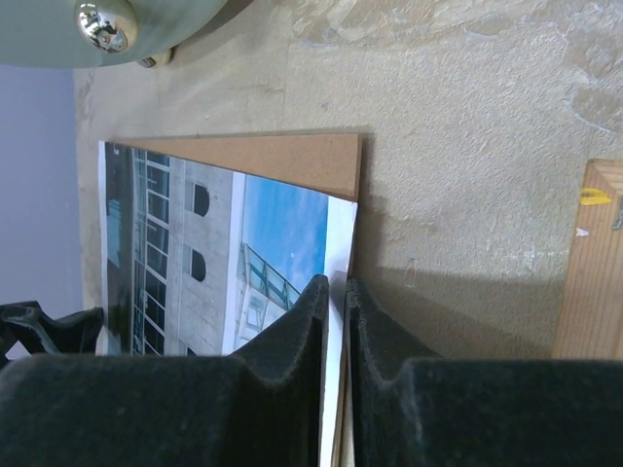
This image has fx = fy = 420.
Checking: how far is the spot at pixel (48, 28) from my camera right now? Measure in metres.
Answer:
That's 0.186 m.
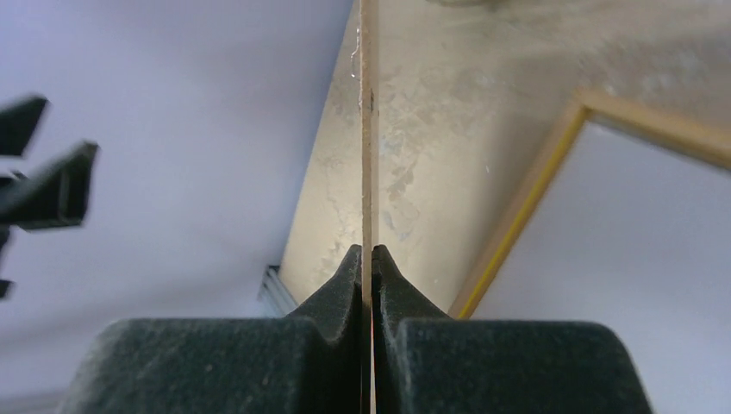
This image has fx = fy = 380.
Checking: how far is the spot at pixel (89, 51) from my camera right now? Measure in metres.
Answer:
That's 0.543 m.
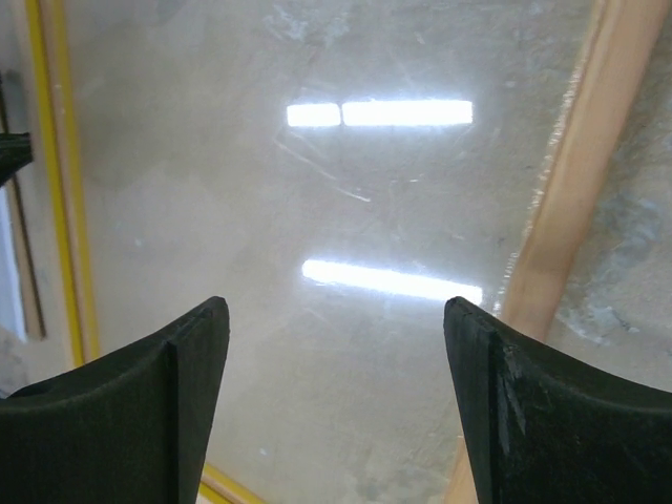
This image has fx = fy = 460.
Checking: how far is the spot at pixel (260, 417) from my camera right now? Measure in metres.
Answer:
That's 0.297 m.
